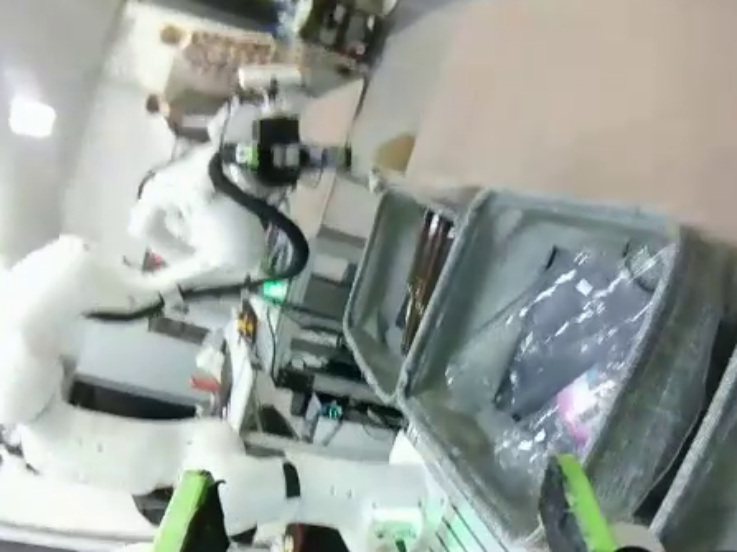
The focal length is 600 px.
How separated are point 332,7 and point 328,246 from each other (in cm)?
299.0

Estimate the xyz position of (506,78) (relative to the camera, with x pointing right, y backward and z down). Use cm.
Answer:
(18.2, -74.6, -26.2)

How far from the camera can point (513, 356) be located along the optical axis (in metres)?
0.568

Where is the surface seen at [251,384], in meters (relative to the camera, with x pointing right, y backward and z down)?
(-0.450, -2.240, 0.415)

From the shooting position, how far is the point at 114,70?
5.115 m

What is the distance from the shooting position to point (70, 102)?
4.646 metres

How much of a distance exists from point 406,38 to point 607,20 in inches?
148.54

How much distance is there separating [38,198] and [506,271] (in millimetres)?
4856

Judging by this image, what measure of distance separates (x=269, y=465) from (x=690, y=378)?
669mm

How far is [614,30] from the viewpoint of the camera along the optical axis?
54.2 centimetres

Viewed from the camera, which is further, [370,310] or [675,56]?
[370,310]

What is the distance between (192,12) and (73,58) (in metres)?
1.361

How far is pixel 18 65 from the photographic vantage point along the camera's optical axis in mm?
3236

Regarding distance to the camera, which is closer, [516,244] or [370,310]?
[516,244]

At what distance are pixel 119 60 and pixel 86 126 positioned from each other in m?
0.701

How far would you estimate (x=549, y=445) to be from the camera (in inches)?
18.60

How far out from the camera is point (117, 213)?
208.27 inches

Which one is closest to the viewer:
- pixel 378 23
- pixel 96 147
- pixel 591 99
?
pixel 591 99

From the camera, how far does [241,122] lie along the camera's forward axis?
0.743 meters

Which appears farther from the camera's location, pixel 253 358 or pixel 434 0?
pixel 434 0

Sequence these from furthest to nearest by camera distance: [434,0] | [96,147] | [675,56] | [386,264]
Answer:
[96,147] > [434,0] > [386,264] > [675,56]

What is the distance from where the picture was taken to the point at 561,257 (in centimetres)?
53.8

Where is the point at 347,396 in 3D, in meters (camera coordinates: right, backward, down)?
(-0.083, -2.290, 0.467)
